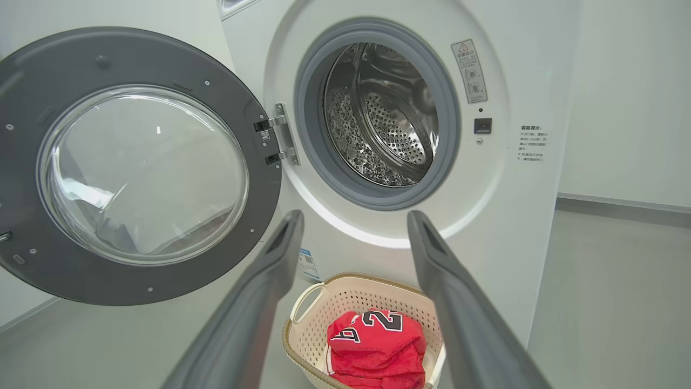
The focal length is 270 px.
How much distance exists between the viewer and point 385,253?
0.552 m

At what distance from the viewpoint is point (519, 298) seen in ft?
1.377

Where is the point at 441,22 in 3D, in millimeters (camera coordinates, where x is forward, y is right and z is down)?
(316, 121, -206)

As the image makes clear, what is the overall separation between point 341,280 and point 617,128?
854 mm

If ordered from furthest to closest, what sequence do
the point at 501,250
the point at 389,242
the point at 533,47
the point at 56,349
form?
the point at 56,349, the point at 389,242, the point at 501,250, the point at 533,47

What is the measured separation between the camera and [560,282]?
2.081ft

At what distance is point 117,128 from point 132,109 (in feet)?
0.108

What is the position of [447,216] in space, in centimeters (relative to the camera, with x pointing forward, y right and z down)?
(44.7, 17.8, 4.0)

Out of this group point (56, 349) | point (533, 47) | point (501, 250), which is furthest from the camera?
point (56, 349)

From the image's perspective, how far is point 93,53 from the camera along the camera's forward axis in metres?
0.340

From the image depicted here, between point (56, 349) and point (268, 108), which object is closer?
point (268, 108)

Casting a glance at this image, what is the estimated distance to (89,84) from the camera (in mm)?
346

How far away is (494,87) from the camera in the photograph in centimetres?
32.1

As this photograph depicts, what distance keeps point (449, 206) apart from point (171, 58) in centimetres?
48.8

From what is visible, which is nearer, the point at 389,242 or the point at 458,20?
the point at 458,20

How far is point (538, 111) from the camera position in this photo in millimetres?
296

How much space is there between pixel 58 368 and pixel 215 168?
2.664 ft

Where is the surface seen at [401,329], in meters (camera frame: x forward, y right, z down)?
(0.493, 0.113, 0.255)

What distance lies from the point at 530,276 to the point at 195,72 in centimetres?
60.3

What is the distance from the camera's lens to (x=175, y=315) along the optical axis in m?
0.798

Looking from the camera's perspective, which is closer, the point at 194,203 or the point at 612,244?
the point at 194,203

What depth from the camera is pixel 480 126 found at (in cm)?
35.3

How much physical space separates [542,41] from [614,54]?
0.638m
